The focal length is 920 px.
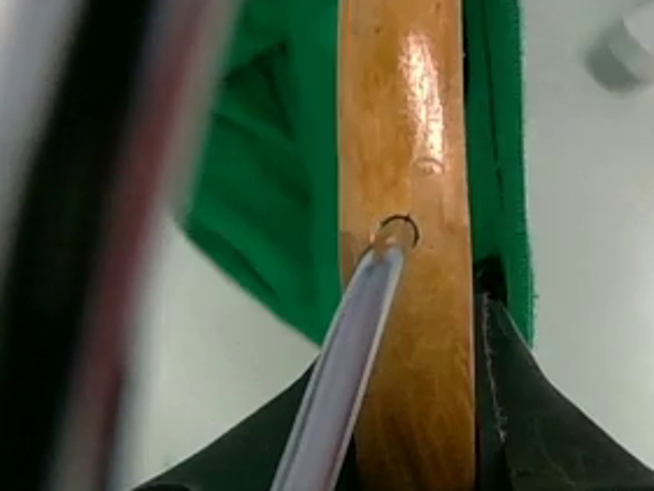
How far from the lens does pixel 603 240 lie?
42.8 centimetres

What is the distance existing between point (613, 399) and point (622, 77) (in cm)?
15.9

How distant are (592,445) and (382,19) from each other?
0.048 m

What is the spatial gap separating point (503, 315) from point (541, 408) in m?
0.039

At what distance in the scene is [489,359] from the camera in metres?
0.114

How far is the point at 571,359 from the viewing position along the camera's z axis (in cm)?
42.0

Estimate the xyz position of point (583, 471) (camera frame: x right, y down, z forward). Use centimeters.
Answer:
(2.2, 2.0, 7.9)

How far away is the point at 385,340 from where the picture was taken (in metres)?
0.095

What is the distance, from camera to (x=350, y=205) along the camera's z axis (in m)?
0.095

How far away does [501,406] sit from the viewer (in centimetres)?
9.8

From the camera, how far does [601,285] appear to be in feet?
1.390

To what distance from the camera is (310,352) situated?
44.9 centimetres

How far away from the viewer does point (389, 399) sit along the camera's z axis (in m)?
0.095

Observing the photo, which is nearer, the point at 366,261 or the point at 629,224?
the point at 366,261

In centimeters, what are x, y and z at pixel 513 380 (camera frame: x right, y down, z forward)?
(2.2, 1.6, 10.6)

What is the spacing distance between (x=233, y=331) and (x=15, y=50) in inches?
7.69

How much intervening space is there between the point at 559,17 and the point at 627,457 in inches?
16.09

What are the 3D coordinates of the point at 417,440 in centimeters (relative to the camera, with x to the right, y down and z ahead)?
(0.9, 2.0, 9.6)

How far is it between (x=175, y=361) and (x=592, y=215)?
0.212 metres

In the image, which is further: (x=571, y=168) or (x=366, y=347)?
(x=571, y=168)
